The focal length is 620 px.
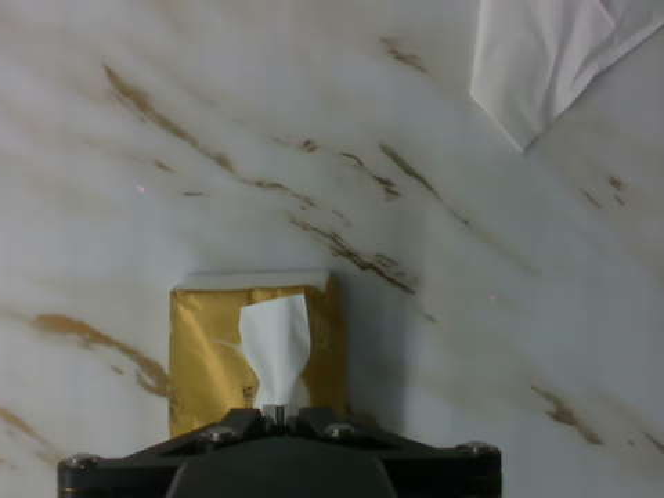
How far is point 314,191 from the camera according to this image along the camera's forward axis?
0.370 metres

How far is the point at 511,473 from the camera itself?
0.391 m

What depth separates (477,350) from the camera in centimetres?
38.4

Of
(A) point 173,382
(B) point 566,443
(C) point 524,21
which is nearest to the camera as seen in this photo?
(A) point 173,382

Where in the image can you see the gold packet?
[208, 352]

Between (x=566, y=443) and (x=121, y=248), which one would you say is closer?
(x=121, y=248)

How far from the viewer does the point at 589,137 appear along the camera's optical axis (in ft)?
1.231

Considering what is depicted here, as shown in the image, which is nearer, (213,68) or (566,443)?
(213,68)

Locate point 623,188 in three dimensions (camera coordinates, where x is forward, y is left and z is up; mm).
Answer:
(379, -170, 35)

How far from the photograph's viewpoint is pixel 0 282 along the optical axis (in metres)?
0.366

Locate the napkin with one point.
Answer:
(275, 345)

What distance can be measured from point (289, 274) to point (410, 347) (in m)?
0.087

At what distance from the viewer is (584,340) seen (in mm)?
386

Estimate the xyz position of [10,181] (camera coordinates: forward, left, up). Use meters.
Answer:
(0.361, 0.191, 0.040)

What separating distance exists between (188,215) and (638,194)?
0.868ft

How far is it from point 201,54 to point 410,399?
24.0 cm

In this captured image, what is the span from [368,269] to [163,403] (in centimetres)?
14.9

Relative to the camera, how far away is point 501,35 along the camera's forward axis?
361 millimetres

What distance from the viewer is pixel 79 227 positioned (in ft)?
1.198
